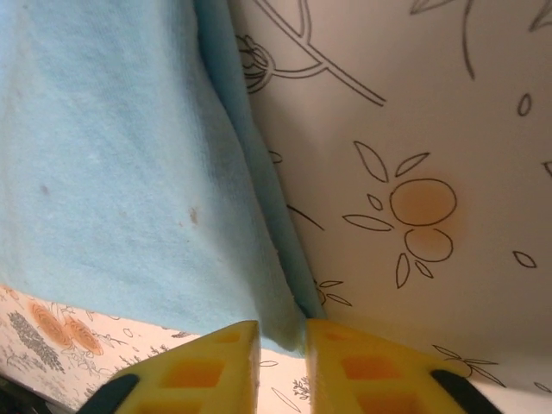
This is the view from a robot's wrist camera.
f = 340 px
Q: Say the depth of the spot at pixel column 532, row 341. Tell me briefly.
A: From the lens, the spot at pixel column 532, row 341 is about 71 millimeters away.
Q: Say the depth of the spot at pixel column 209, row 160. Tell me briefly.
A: From the lens, the spot at pixel column 209, row 160 is about 73 millimeters away.
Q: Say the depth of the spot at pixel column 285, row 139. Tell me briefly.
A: From the lens, the spot at pixel column 285, row 139 is about 77 millimeters away.
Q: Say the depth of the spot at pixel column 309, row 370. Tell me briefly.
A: From the lens, the spot at pixel column 309, row 370 is about 88 millimeters away.
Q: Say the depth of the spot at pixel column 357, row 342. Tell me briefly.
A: From the lens, the spot at pixel column 357, row 342 is about 75 millimeters away.
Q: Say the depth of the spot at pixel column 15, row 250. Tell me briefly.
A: From the lens, the spot at pixel column 15, row 250 is about 149 millimeters away.
